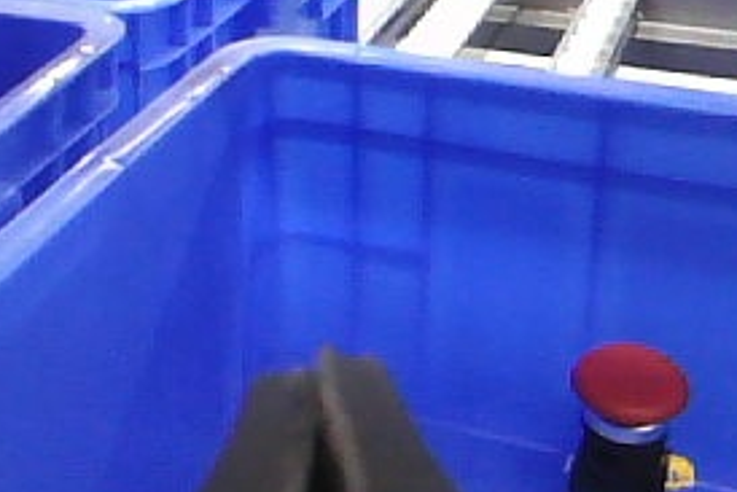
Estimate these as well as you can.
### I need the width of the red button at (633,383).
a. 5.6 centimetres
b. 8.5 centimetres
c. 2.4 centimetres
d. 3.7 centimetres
d

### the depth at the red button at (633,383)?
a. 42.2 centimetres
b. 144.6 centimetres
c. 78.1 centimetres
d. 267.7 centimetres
a

